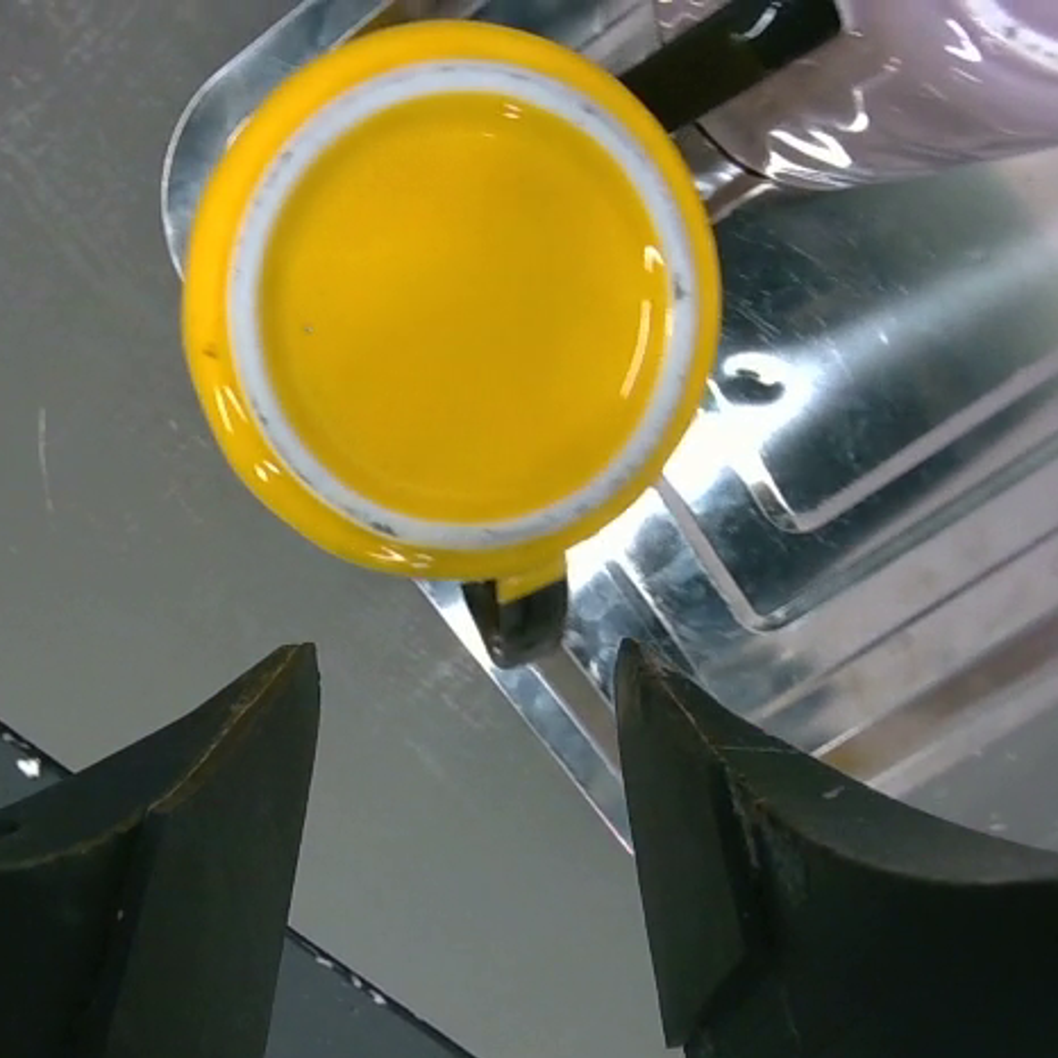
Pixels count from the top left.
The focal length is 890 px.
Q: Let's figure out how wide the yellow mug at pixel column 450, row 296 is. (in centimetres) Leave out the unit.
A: 7.9
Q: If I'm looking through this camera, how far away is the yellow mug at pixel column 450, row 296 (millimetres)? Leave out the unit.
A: 128
